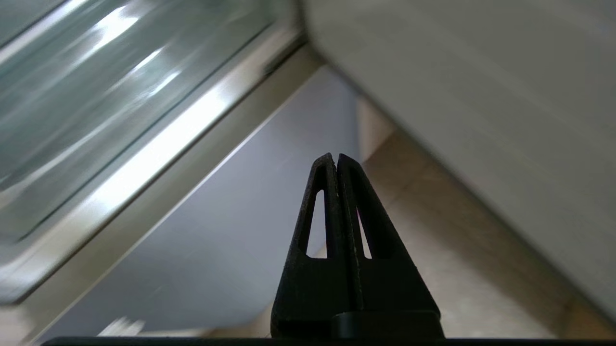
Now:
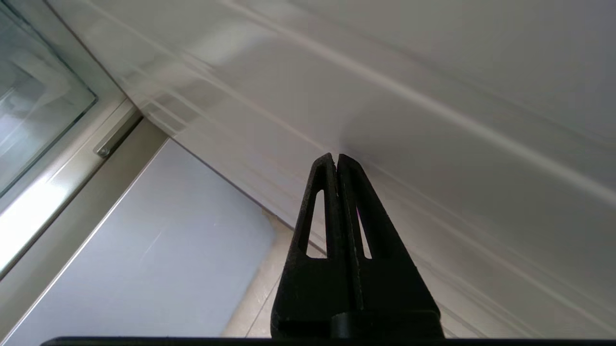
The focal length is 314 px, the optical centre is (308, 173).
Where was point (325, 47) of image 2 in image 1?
out of view
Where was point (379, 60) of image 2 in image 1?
out of view
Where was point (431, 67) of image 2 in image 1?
out of view
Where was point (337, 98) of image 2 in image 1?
out of view
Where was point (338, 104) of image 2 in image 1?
out of view
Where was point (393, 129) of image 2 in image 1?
out of view
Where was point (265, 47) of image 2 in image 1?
out of view
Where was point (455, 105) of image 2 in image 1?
out of view
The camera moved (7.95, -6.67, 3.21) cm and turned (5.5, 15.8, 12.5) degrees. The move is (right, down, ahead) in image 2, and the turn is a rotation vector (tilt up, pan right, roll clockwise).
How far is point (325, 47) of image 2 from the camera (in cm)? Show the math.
Match in image 1: out of view, so can't triangulate
Estimated depth ≈ 10.3 cm
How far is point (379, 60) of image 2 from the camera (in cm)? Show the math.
Match in image 1: out of view, so can't triangulate
Estimated depth ≈ 9.2 cm
